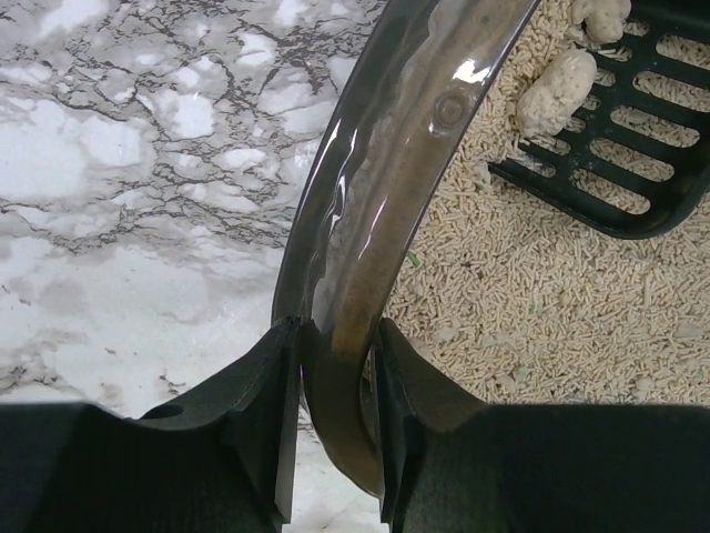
In terms of distance from the camera, does the spot at (417, 315) exceed the spot at (399, 359)?
A. No B. Yes

B.

Compute the depth of the black slotted plastic scoop at (621, 144) in camera coordinates.
A. 0.285 metres B. 0.196 metres C. 0.415 metres

B.

Please identify which of the spot at (176, 493) and the spot at (348, 217) is nearest the camera.
A. the spot at (176, 493) B. the spot at (348, 217)

A.

Compute the depth of the spot at (128, 195) in camera coordinates.
A. 0.227 metres B. 0.391 metres

A.

depth of the spot at (195, 116)
A. 0.126 metres B. 0.216 metres C. 0.073 metres D. 0.371 metres

B.

What distance is there between the black slotted plastic scoop at (621, 144) and the spot at (195, 116)?
A. 0.057 metres B. 0.383 metres C. 0.108 metres D. 0.203 metres

D.

Estimate how far from the lens the spot at (193, 353) is.
A. 0.245 metres B. 0.128 metres

A.

